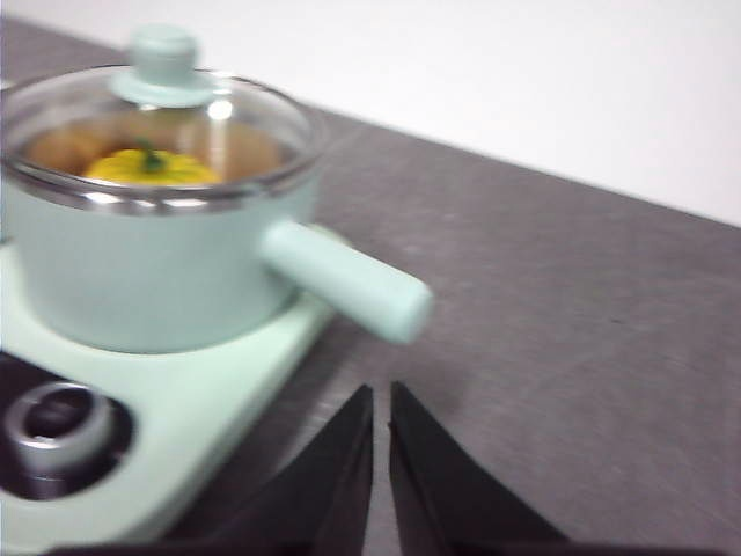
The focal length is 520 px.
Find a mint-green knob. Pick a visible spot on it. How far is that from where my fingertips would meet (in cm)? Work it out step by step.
Where the fingertips would meet: at (383, 401), depth: about 12.3 cm
Mint-green knob: at (163, 80), depth: about 24.6 cm
Ahead = object depth - fingertip depth = 24.6 - 12.3 = 12.3 cm
Right of the fingertips: about -10.2 cm
Down from the fingertips: about -12.1 cm
Distance = sqrt(ahead^2 + right^2 + down^2) = sqrt(12.3^2 + (-10.2)^2 + (-12.1)^2) = 20.0 cm
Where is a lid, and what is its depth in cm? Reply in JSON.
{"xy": [235, 133], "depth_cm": 32.1}
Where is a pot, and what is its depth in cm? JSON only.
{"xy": [137, 265], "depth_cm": 22.8}
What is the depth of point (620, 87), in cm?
61.9
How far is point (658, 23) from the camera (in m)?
0.57
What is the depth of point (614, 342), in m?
0.42
